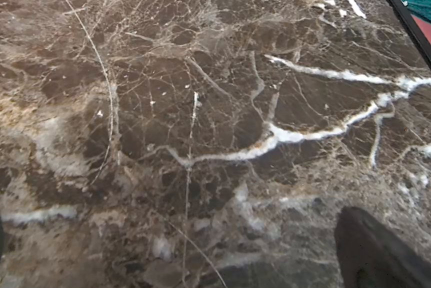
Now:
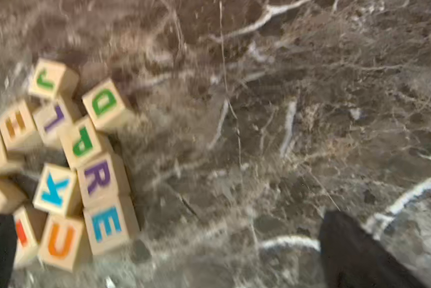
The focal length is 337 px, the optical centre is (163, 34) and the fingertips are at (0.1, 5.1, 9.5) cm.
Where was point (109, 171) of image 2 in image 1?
out of view
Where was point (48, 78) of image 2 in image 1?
out of view
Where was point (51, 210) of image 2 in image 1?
out of view
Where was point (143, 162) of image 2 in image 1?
out of view
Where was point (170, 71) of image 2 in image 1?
[76, 203]
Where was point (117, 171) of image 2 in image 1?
out of view
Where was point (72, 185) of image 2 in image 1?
out of view
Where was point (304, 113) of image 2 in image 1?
out of view
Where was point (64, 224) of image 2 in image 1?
out of view
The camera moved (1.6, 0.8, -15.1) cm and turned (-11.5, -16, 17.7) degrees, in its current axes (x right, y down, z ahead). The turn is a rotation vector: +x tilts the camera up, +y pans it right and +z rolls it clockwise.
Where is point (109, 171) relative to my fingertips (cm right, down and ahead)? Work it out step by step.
In image 1: out of view, so can't triangulate
Estimated depth ≈ 26.1 cm
Right of the camera ≈ -4.2 cm
Down from the camera ≈ 9.9 cm
From the fingertips = (right, down, depth) − fingertips = (-4.2, 9.9, 26.1) − (0.1, 5.1, 9.5) = (-4.3, 4.8, 16.6) cm
Is that point where the fingertips would close? no
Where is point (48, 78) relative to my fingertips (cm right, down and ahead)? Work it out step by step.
In image 1: out of view, so can't triangulate
Estimated depth ≈ 30.6 cm
Right of the camera ≈ -10.5 cm
Down from the camera ≈ 3.8 cm
From the fingertips = (right, down, depth) − fingertips = (-10.5, 3.8, 30.6) − (0.1, 5.1, 9.5) = (-10.6, -1.3, 21.1) cm
Is that point where the fingertips would close? no
